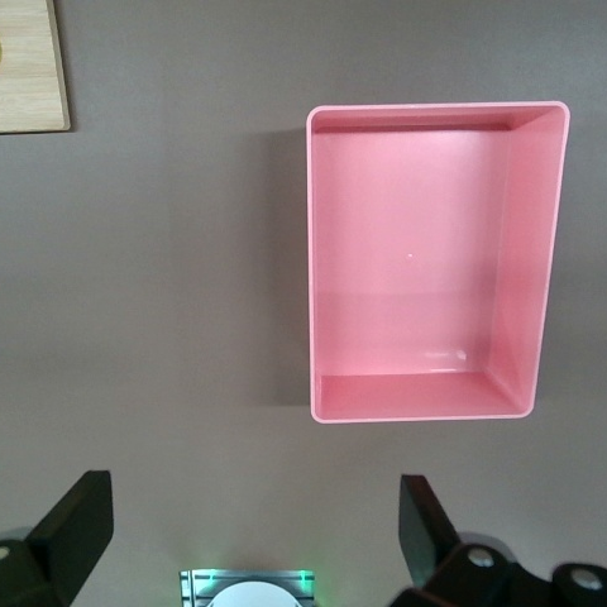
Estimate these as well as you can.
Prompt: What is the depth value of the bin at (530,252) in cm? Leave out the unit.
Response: 51.1

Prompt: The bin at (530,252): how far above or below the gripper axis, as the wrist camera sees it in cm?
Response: up by 7.5

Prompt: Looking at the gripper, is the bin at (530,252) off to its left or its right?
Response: right

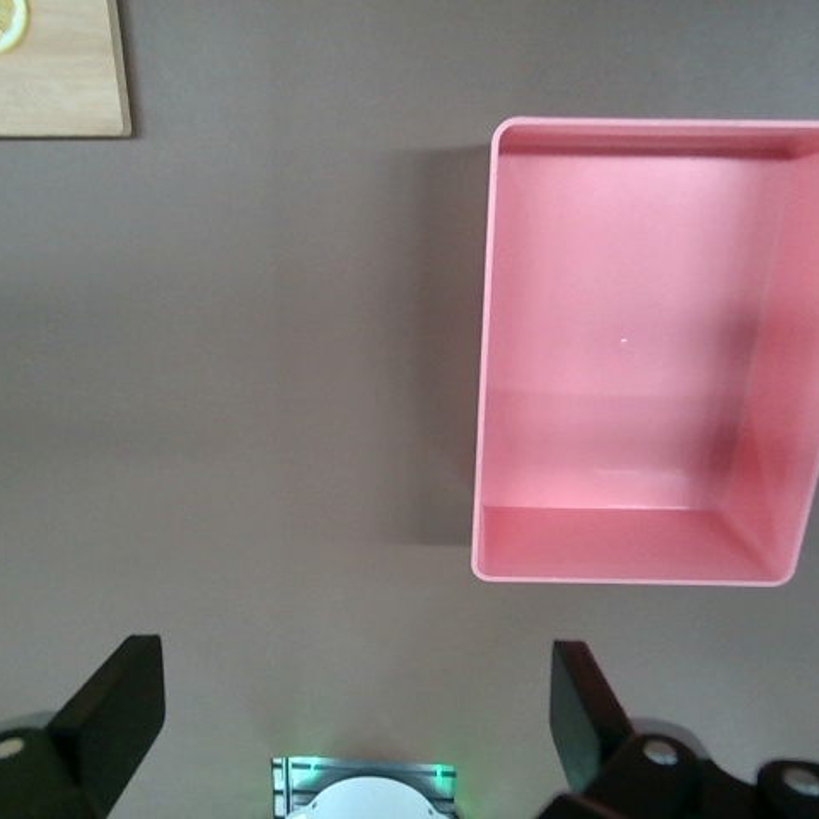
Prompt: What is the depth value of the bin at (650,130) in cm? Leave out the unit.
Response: 39.8

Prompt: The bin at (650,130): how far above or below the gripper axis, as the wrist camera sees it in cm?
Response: up by 20.2

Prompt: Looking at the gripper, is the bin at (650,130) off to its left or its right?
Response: right

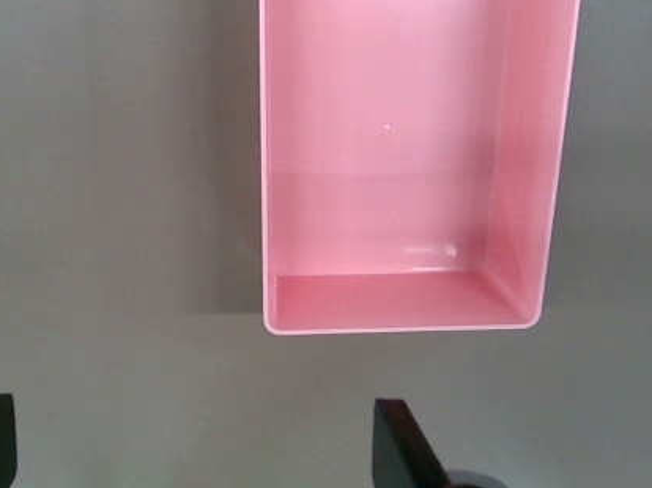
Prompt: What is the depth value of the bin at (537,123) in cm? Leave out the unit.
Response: 51.0

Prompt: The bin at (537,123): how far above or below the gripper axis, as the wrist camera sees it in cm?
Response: up by 7.3

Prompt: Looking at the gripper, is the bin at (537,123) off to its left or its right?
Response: right

